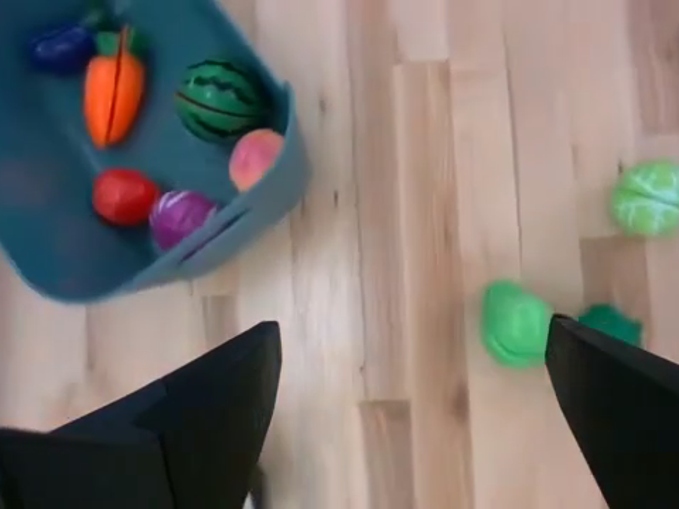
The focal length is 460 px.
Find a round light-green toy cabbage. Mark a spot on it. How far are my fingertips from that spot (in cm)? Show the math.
Where the fingertips would meet: at (410, 339), depth ≈ 11.0 cm
Round light-green toy cabbage: at (650, 200), depth ≈ 29.8 cm
Forward = object depth - fingertip depth = 29.8 - 11.0 = 18.8 cm
Right of the fingertips ≈ 17.5 cm
Down from the fingertips ≈ -5.8 cm
Straight-line distance = √(forward² + right² + down²) = √(18.8² + 17.5² + (-5.8)²) = 26.3 cm
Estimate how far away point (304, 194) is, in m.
0.36
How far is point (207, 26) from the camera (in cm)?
37.8
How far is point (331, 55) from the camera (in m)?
0.37
